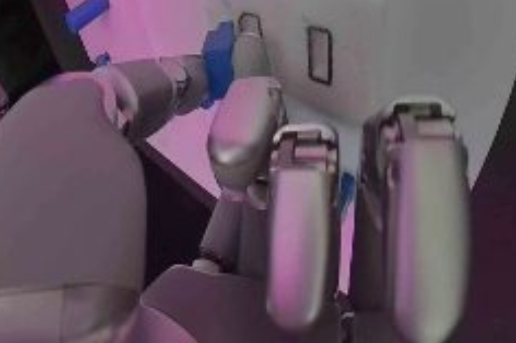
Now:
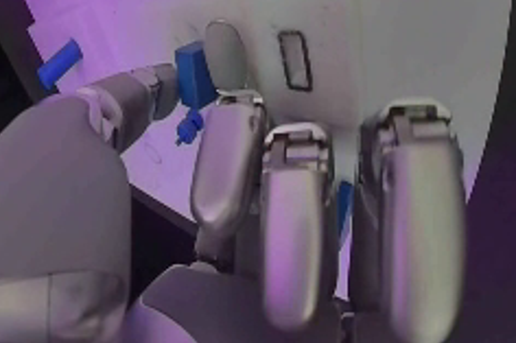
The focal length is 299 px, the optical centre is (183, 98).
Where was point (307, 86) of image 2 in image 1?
[327, 80]
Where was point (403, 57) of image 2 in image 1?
[419, 75]
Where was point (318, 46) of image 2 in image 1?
[343, 47]
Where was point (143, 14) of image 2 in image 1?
out of view
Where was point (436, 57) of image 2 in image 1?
[448, 82]
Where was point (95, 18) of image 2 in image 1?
out of view
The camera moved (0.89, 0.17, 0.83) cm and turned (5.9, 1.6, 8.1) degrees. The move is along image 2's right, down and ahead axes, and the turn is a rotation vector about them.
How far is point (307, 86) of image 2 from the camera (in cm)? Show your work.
Same point in image 1: (327, 80)
Lens distortion: too large to triangulate
Estimated depth ≈ 12.0 cm
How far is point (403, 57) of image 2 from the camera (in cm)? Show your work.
Same point in image 1: (419, 75)
Lens distortion: too large to triangulate
Estimated depth ≈ 9.1 cm
